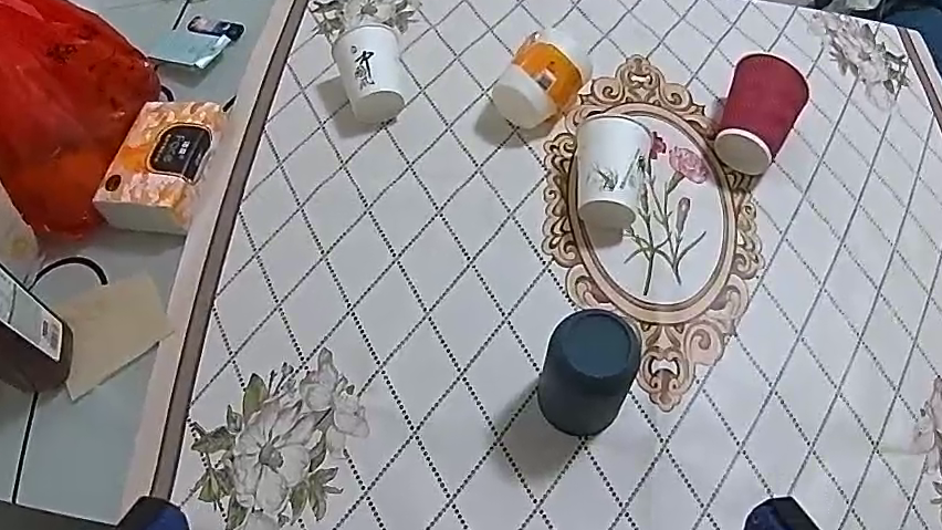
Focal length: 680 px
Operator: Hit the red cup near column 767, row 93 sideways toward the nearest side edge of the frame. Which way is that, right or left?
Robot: Right
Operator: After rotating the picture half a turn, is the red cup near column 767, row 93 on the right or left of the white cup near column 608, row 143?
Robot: Left
